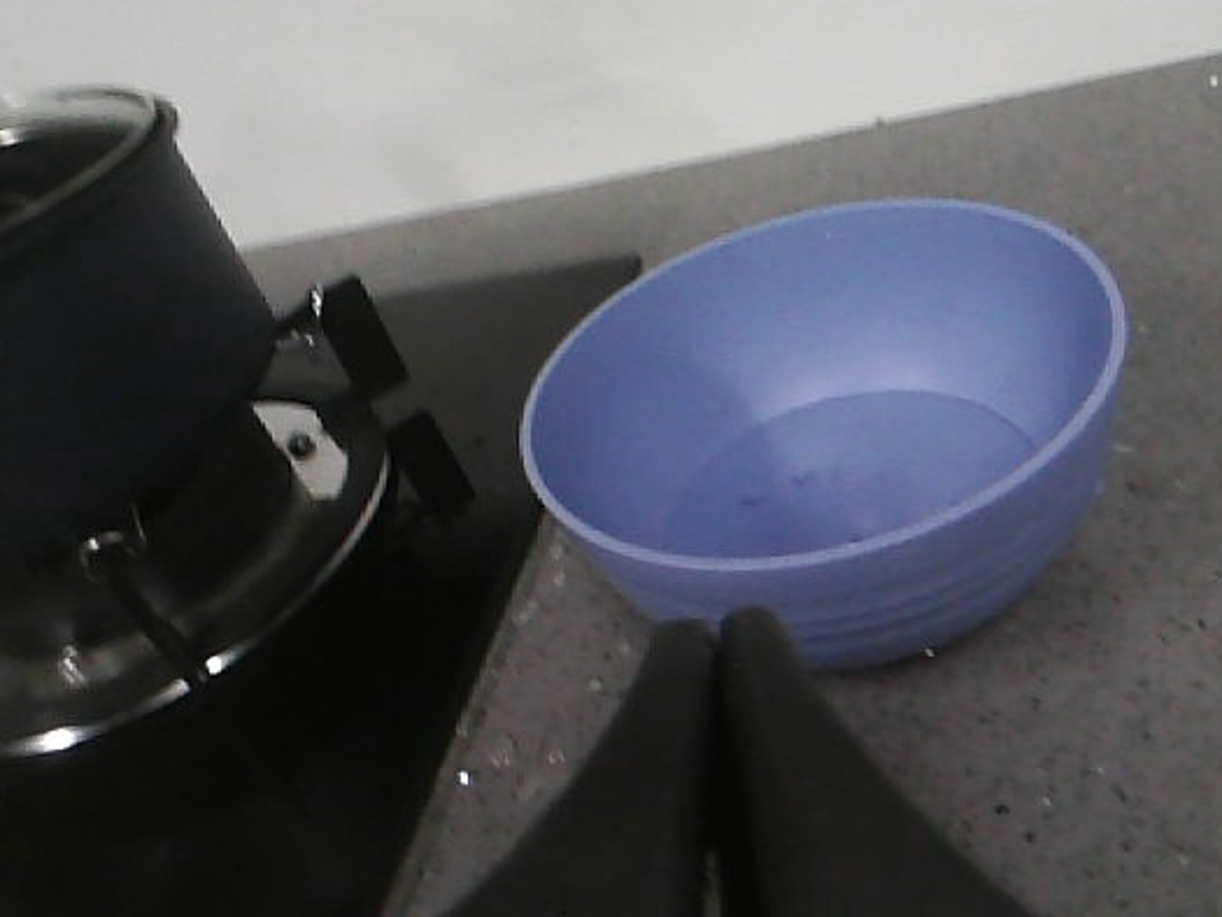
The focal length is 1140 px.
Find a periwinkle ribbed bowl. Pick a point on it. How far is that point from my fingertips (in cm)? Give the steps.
Where the fingertips would meet: pixel (730, 699), depth ≈ 11.7 cm
Periwinkle ribbed bowl: pixel (836, 424), depth ≈ 35.1 cm
Ahead = object depth - fingertip depth = 35.1 - 11.7 = 23.4 cm
Right of the fingertips ≈ 3.4 cm
Down from the fingertips ≈ -2.1 cm
Distance = sqrt(ahead^2 + right^2 + down^2) = sqrt(23.4^2 + 3.4^2 + (-2.1)^2) = 23.7 cm
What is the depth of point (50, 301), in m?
0.29
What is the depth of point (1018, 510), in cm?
23.1
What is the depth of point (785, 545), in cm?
31.9
